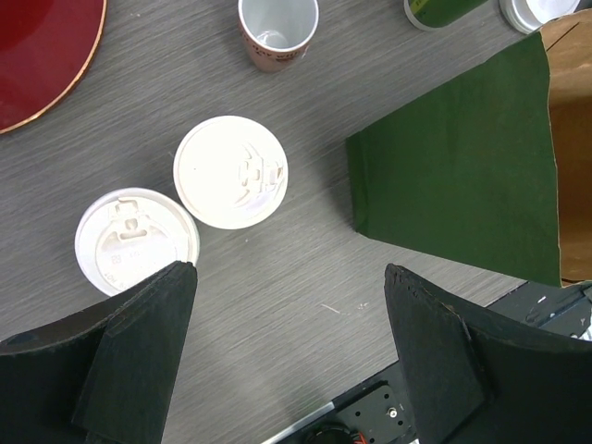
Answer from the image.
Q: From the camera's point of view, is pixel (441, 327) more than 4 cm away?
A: yes
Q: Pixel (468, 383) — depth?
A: Relative to the camera, pixel (468, 383) sits at a depth of 7.8 cm.
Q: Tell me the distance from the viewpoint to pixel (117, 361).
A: The distance from the camera to pixel (117, 361) is 8.3 cm.
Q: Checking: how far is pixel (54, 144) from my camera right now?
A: From where the picture was taken, pixel (54, 144) is about 36.2 cm away.
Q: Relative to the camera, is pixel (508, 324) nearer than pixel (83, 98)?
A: yes
